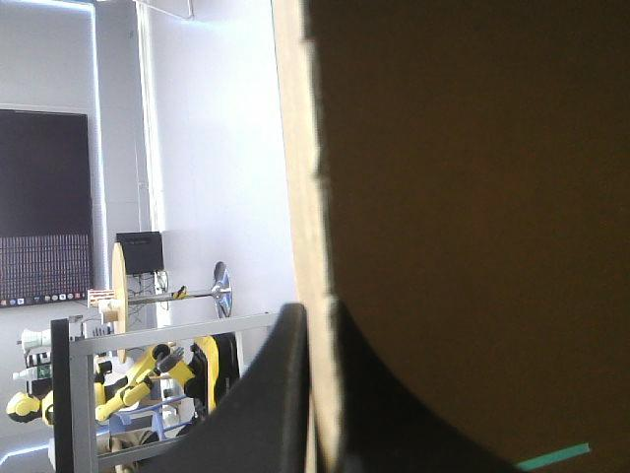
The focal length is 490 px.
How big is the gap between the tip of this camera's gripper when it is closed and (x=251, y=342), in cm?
299.4

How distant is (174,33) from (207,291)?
2049 millimetres

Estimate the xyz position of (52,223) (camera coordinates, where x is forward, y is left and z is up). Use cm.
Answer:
(394.2, 207.3, -8.8)

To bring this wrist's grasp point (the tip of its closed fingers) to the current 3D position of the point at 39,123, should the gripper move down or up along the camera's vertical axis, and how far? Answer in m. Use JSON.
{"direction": "up", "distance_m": 0.745}

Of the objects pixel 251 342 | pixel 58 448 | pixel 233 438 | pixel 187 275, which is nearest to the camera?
pixel 233 438

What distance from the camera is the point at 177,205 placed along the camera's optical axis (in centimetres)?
399.9

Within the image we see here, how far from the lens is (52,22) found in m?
4.05

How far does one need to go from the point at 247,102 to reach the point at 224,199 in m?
0.68

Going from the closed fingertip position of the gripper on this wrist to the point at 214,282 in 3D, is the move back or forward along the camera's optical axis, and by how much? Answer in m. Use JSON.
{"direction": "forward", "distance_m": 3.261}

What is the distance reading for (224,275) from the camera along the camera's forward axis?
3.20 meters

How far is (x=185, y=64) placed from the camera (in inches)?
144.65

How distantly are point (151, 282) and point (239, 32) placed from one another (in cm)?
235.3

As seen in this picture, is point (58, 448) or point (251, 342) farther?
point (251, 342)

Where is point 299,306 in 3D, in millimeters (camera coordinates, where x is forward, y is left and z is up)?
(114, 3, -22)

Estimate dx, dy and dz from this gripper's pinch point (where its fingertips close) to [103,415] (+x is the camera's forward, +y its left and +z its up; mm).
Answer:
(3206, 1402, -1343)

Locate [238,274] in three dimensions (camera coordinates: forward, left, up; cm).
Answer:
(301.0, 44.8, -38.5)

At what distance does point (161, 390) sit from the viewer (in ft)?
11.96

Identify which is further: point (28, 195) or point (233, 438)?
point (28, 195)

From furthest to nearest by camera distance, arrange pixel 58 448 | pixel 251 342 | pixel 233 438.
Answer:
1. pixel 251 342
2. pixel 58 448
3. pixel 233 438

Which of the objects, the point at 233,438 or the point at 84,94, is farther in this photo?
the point at 84,94

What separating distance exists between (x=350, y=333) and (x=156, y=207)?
4.45 meters

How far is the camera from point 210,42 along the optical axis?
10.647ft

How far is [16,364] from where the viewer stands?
147.91 inches

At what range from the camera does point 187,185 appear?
3764mm

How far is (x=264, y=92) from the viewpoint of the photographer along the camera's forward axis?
2609mm

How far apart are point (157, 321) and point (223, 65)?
2351 mm
